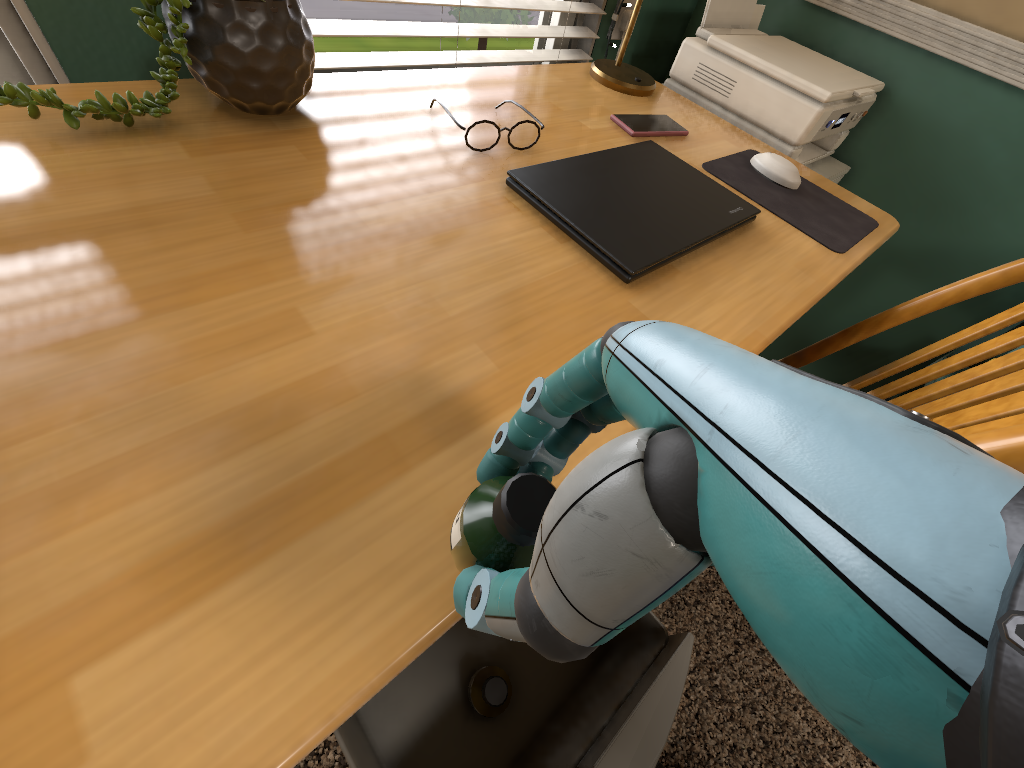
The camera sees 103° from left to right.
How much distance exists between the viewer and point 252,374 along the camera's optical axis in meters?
0.30

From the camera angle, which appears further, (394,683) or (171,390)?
(394,683)

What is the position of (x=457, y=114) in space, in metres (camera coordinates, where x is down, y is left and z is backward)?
(-0.416, 0.084, -0.627)

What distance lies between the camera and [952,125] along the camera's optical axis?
2.976ft

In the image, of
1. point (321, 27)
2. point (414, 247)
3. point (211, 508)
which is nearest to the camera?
point (211, 508)

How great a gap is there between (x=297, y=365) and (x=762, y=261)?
0.58m

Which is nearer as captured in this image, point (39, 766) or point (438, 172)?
point (39, 766)

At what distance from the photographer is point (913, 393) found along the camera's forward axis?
509 mm

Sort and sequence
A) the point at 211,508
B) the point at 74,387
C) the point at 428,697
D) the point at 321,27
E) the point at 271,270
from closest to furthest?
1. the point at 211,508
2. the point at 74,387
3. the point at 271,270
4. the point at 428,697
5. the point at 321,27

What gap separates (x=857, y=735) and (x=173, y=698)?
267mm

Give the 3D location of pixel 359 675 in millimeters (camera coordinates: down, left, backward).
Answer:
(151, 79, -210)

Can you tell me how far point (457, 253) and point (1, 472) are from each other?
358 millimetres

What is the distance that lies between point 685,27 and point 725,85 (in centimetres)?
51.9

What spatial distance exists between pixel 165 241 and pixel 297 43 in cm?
29.2

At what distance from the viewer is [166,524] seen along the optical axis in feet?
0.76

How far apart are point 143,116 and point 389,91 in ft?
1.05

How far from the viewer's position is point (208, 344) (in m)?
0.30

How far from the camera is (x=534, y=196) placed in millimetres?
501

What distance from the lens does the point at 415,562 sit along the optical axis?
0.25 m

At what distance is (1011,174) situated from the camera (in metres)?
0.88

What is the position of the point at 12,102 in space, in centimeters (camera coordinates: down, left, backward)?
(-26.3, 46.7, -38.0)

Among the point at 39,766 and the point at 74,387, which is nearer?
the point at 39,766

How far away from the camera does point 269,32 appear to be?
0.44 meters
